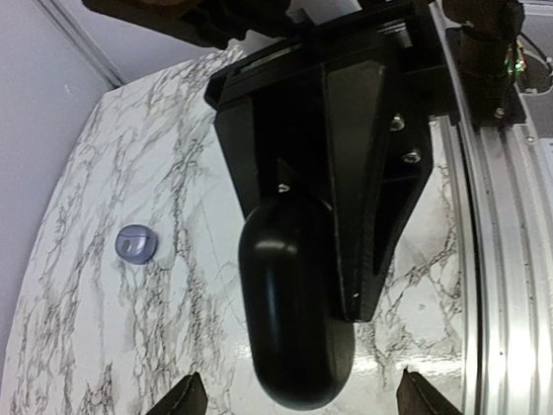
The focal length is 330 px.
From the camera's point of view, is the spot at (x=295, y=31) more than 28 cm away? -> No
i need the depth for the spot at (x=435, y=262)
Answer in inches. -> I'd say 11 in.
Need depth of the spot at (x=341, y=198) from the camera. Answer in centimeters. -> About 9 cm from the camera.
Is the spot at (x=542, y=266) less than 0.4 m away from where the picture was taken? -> Yes
